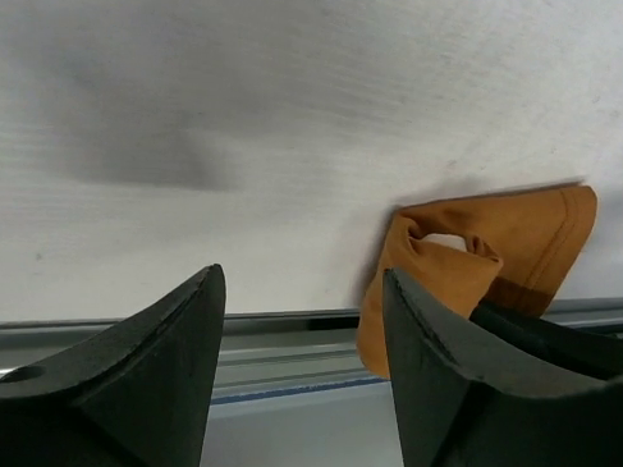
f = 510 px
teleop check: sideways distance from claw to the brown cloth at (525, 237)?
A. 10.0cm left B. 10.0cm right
B. 10.0cm right
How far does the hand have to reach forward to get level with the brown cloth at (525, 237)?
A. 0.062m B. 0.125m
A. 0.062m
